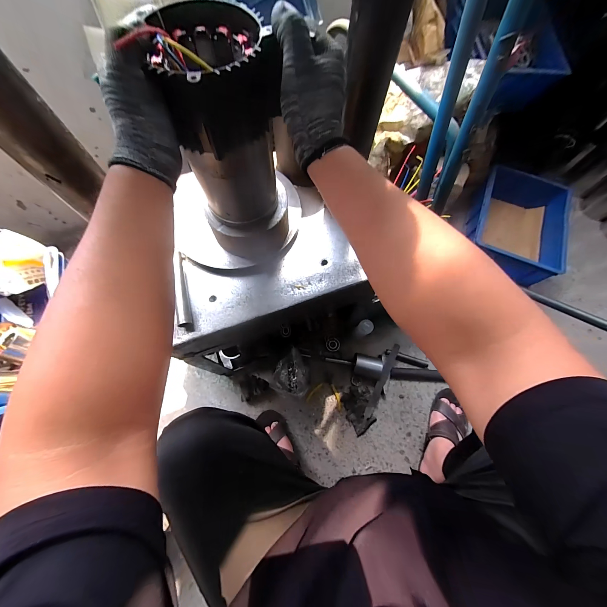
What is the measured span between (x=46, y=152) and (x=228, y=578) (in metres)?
0.556

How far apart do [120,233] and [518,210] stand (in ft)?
4.850

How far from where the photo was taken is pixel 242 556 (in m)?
0.354

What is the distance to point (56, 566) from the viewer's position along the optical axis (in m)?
0.143

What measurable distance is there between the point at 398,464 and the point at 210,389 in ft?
2.072

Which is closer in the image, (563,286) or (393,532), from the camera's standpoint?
(393,532)

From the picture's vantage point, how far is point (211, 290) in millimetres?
504

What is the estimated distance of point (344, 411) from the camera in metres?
0.839

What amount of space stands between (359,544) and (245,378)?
0.616 metres

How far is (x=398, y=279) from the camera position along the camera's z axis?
25.3 cm

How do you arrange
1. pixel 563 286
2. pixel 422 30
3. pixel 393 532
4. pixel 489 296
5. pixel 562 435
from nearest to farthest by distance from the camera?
pixel 562 435
pixel 489 296
pixel 393 532
pixel 422 30
pixel 563 286

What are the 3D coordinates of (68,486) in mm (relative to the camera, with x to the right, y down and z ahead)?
(-147, 114, 165)

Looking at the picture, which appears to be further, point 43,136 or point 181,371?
point 181,371

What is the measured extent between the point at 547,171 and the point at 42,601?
179.8 cm

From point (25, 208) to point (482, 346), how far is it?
1.370 m

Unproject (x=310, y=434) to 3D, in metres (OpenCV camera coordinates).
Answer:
(0.022, 0.408, 0.821)

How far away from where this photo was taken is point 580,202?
118.8cm

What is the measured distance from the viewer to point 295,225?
0.531 m

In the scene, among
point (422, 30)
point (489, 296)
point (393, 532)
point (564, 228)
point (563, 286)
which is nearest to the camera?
point (489, 296)

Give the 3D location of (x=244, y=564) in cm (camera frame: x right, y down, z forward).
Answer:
(-7.9, 34.8, 35.1)

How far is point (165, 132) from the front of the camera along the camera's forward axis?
10.45 inches

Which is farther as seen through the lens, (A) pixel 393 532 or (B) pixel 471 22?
(B) pixel 471 22

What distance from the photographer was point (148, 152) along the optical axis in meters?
0.259
